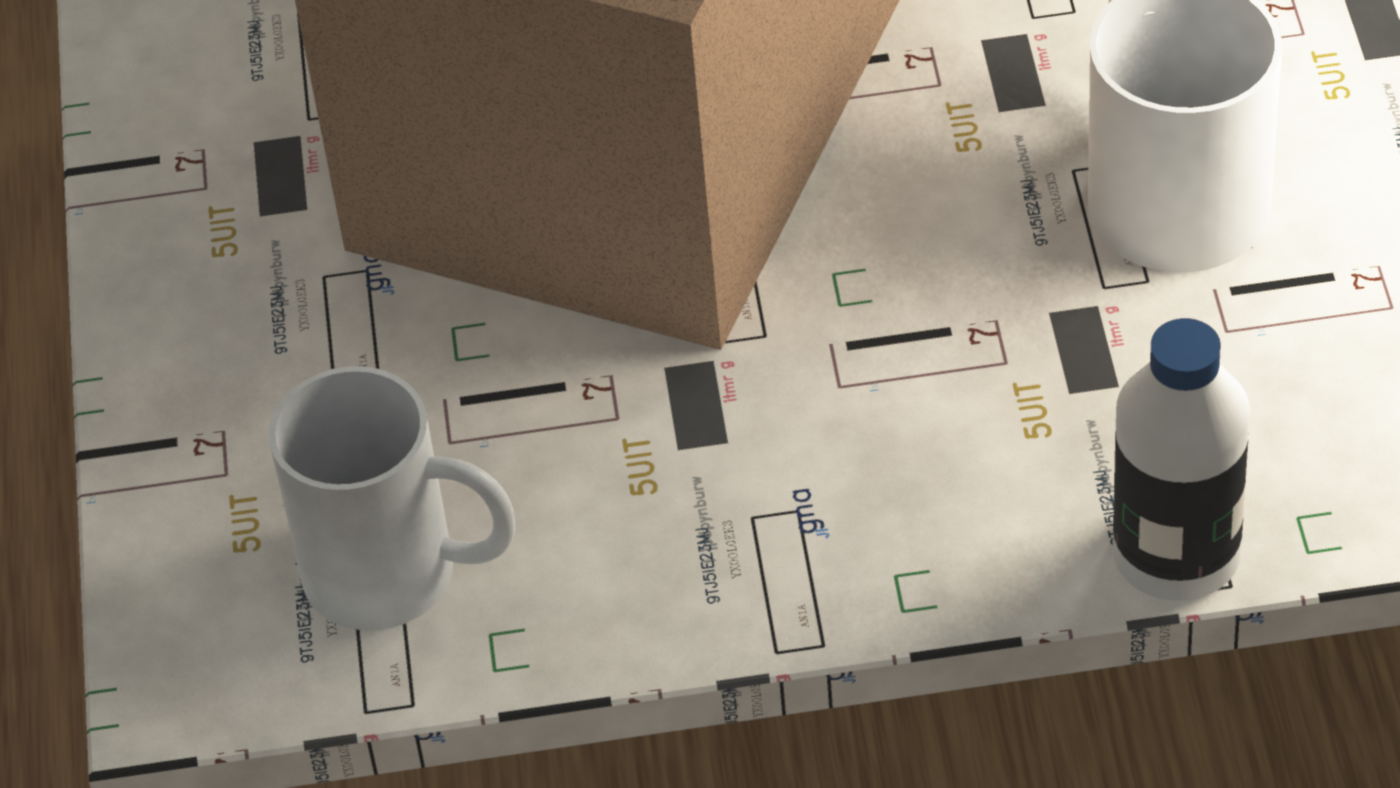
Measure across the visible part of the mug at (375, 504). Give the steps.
Real size ≈ 12.1 cm
Edges: (290, 391), (442, 593)
Size in pixels = √((442 - 290)² + (593 - 391)²) = 253 px
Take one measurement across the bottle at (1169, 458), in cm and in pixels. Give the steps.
Real size ≈ 5.7 cm
Edges: (1115, 456), (1246, 462)
Size in pixels = √((1246 - 1115)² + (462 - 456)²) = 131 px
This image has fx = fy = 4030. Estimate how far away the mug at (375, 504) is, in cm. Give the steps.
Distance = focal length · real size / size in pixels = 4030 · 12.1 / 253 = 192.7 cm
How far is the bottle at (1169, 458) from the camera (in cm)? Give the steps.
Distance = focal length · real size / size in pixels = 4030 · 5.7 / 131 = 175.4 cm
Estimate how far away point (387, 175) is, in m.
1.924
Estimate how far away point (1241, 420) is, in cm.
174.4
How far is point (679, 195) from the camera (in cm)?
185.0
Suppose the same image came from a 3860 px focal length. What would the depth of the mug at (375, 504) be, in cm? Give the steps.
Distance = focal length · real size / size in pixels = 3860 · 12.1 / 253 = 184.6 cm
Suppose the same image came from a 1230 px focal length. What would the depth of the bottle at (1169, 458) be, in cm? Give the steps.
Distance = focal length · real size / size in pixels = 1230 · 5.7 / 131 = 53.5 cm
